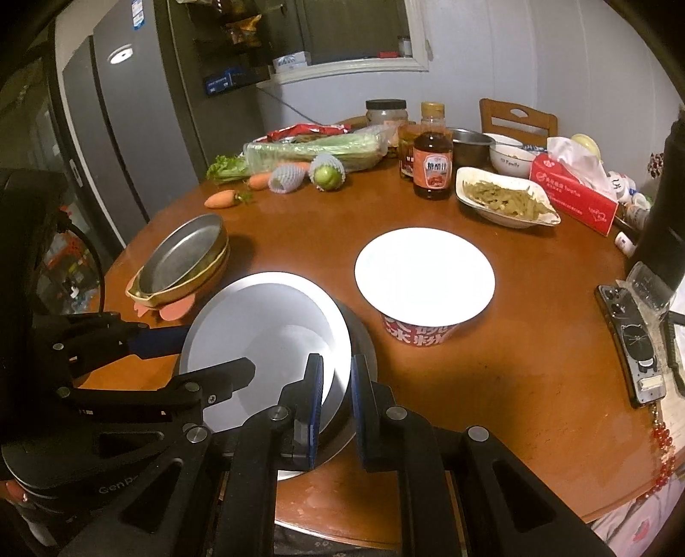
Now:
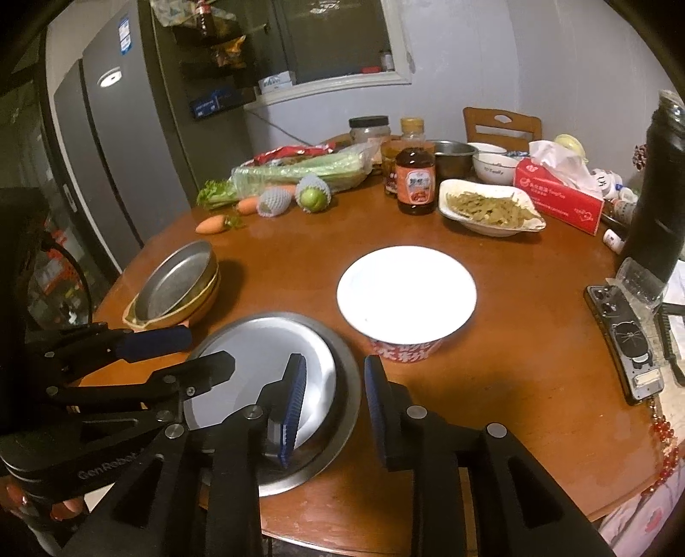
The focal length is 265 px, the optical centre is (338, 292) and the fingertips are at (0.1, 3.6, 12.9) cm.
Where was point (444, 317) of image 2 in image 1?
[463, 301]
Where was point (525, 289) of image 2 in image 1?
[537, 282]
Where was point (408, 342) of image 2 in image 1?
[425, 325]
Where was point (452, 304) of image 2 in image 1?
[469, 290]
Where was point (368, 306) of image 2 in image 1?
[386, 284]
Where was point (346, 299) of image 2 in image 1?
[364, 277]
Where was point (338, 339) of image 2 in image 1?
[354, 318]
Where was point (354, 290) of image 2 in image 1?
[371, 269]
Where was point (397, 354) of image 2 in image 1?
[413, 337]
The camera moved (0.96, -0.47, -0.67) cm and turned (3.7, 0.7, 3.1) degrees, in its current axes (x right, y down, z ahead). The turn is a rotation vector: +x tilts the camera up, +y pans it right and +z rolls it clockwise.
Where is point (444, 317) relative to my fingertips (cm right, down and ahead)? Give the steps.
In image 1: (463, 301)
Lens distortion: too large to triangulate
Depth ~ 18.3 cm
Right of the camera ~ 7.8 cm
Down from the camera ~ 1.8 cm
From the fingertips = (right, down, depth) - fingertips = (7.8, 1.8, 18.3) - (0.1, 3.6, 12.9) = (7.7, -1.8, 5.4) cm
Is that point where the fingertips would close? no
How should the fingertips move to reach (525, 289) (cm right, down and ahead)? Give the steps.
In image 1: (537, 282)
Lens distortion: too large to triangulate
Depth ~ 24.2 cm
Right of the camera ~ 20.9 cm
Down from the camera ~ -0.3 cm
From the fingertips = (right, down, depth) - fingertips = (20.9, -0.3, 24.2) - (0.1, 3.6, 12.9) = (20.8, -3.9, 11.3) cm
Is that point where the fingertips would close? no
